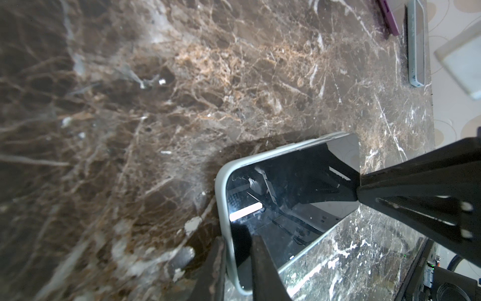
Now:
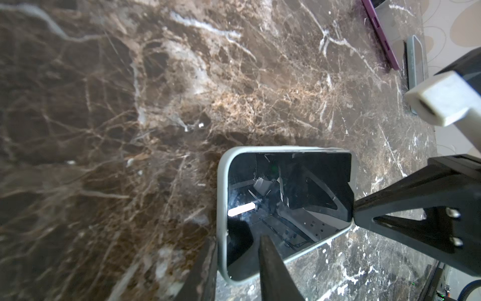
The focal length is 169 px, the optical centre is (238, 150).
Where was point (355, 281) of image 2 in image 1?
[347, 254]
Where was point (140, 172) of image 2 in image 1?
[81, 135]
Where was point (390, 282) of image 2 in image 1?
[382, 255]
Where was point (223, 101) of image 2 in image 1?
[191, 55]
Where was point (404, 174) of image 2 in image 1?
[400, 149]
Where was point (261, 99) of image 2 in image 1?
[239, 56]
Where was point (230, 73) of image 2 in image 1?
[198, 21]
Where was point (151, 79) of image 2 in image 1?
[89, 19]
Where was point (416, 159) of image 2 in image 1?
[412, 133]
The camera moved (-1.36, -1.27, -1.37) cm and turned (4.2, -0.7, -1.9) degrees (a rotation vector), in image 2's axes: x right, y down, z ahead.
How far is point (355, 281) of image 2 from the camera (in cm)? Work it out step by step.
Match in image 1: (347, 254)
Lens distortion: small, but non-square pixels can throw off triangulation
Depth by eye ≈ 18.6 cm
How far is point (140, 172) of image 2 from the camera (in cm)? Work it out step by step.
Match in image 1: (81, 135)
Lens distortion: small
Without the rotation = (81, 135) rotated by (-4.2, 0.7, 1.9) degrees = (86, 142)
Disparity in x = 86 - 140 = -54 px
Pixels from centre = 86 - 238 = -152 px
Depth = (focal length × move right - pixels from centre × move ahead) / disparity = (169 × (-1.36) - (-152) × (-1.37)) / (-54) = (-229.84 - 208.24) / (-54) = -438.08 / (-54) = 8.1 cm
